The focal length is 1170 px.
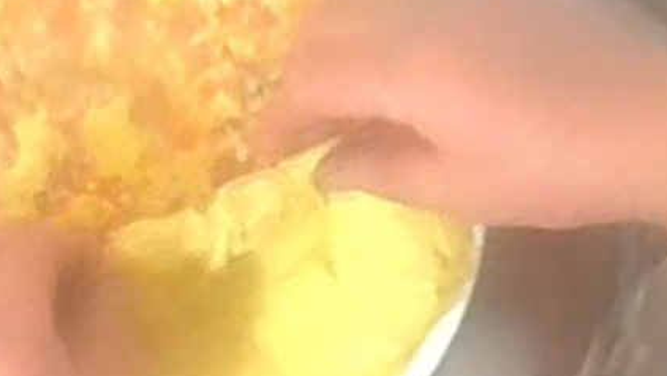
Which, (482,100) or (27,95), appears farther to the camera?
(27,95)

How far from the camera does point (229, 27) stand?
0.427 m

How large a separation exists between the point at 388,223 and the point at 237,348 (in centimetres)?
6.8

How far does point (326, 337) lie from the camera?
40.3 cm

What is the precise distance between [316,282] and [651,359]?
2.343ft

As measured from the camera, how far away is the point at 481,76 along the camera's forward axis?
343mm

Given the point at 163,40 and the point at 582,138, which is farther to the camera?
the point at 163,40

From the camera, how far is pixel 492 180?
13.84 inches

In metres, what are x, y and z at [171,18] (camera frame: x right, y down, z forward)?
(-0.059, -0.062, 0.424)

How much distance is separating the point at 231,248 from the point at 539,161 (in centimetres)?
10.4

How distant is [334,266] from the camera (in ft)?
1.352

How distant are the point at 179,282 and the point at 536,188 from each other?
117 mm

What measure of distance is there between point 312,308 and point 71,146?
102 millimetres

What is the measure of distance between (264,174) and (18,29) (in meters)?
0.106

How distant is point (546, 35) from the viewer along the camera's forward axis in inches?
13.33

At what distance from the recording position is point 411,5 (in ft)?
1.123

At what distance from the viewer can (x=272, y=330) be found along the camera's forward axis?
40.2cm

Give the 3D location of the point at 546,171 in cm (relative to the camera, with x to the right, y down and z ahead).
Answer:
(6.0, -0.5, 34.6)

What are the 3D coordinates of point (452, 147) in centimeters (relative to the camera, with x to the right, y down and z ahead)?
(3.4, -1.2, 35.1)

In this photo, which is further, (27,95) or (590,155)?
(27,95)

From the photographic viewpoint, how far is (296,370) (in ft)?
1.304
